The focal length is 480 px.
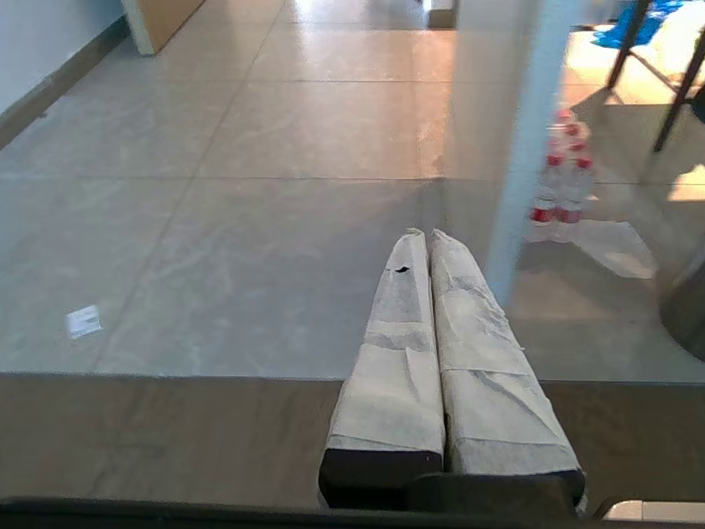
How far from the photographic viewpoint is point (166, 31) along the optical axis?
6.700 feet

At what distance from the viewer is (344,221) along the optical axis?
1185 millimetres

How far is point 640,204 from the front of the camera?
1.185m

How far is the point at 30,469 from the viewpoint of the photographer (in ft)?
2.579

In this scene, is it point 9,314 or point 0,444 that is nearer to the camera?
point 0,444

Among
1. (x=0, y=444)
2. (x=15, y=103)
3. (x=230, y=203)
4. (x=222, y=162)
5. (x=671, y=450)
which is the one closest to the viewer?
(x=671, y=450)

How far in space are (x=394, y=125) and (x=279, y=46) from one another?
795 millimetres

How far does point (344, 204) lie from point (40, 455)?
31.49 inches

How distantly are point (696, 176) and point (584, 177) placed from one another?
544mm

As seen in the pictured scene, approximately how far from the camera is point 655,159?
1.329m

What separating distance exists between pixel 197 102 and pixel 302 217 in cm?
74.9

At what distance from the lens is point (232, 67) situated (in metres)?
1.863

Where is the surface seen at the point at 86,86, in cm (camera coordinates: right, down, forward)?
(-95.3, -63.8, 177.2)

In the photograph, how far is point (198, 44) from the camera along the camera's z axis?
2.042 m

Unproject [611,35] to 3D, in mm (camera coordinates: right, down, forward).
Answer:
(1078, -954, 1932)

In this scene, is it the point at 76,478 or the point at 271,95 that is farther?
the point at 271,95

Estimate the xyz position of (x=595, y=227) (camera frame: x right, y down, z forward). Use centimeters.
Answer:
(59.0, -8.9, 112.4)

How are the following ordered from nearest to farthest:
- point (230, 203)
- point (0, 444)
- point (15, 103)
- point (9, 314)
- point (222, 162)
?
point (0, 444)
point (9, 314)
point (230, 203)
point (222, 162)
point (15, 103)

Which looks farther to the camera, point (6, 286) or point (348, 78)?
point (348, 78)

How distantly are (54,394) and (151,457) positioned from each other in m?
0.240

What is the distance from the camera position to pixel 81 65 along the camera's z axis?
6.011ft

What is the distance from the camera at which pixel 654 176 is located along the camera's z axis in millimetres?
1271

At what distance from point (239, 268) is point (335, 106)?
78.4cm
